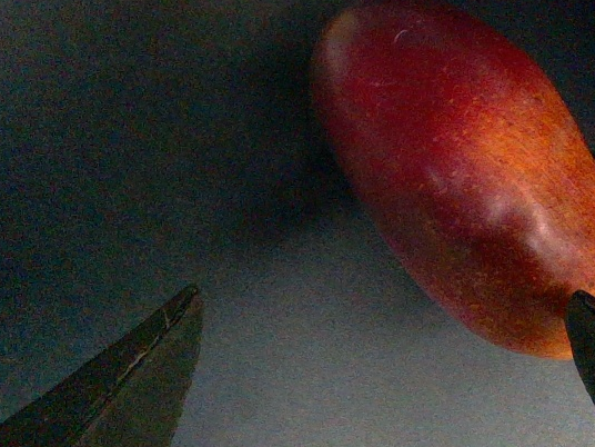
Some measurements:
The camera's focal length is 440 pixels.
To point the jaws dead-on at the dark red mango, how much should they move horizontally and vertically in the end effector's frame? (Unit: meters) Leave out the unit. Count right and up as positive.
0.019, 0.027
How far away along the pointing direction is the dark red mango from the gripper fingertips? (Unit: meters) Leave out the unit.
0.014
